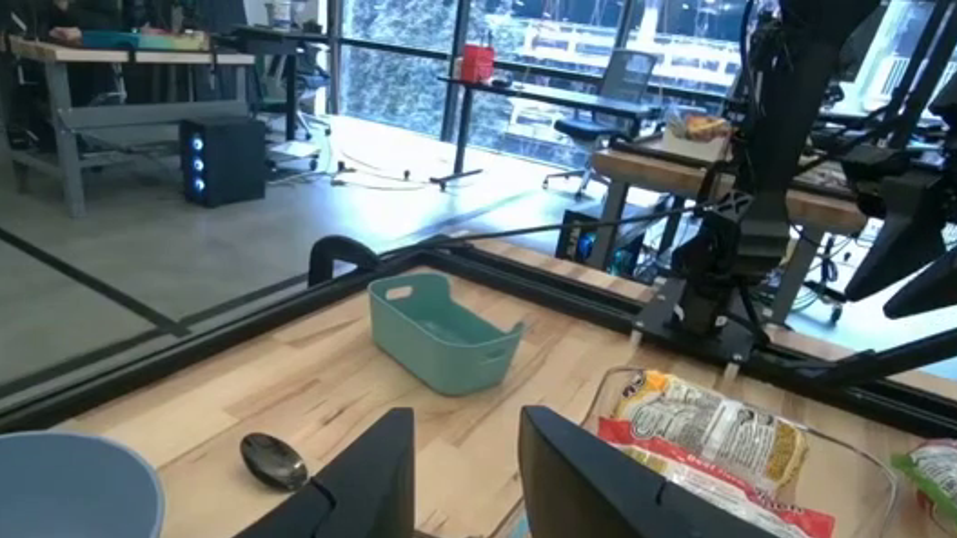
(1) Whether the spoon @ x=275, y=462 is to the gripper's right.
1: No
2: Yes
Solution: 1
(2) find the forward offset of the spoon @ x=275, y=462 from the fingertips along the gripper's pointing direction
1: 39 centimeters
2: 26 centimeters
Solution: 2
(3) What forward distance along the tool axis separates the fingertips from the teal bin @ x=451, y=348?
1: 26 centimeters
2: 38 centimeters
Solution: 2
